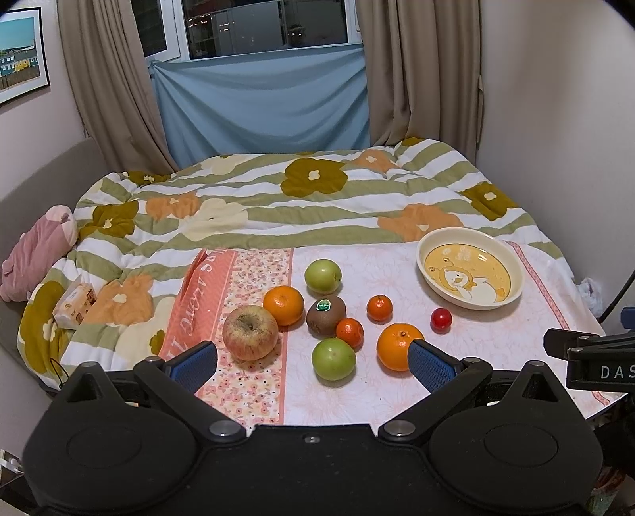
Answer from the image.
Q1. how far away is the point at (379, 35) from the camera in this shot
Round it.
A1. 39 inches

Q2. Is the point at (136, 265) further away from the camera than the point at (487, 303)? (yes/no)
A2. yes

Q3. The point at (125, 235) — depth? Round it.
A3. 37 inches

Q4. I need to know which is nearer the camera, the point at (411, 80) or the point at (278, 110).
A4. the point at (411, 80)

Q5. Is the gap between the camera and the point at (304, 299) smaller than 7.5 inches? (yes/no)
A5. no

Q6. How far from the point at (136, 265) is the point at (487, 303)? Round it.
A6. 40 inches

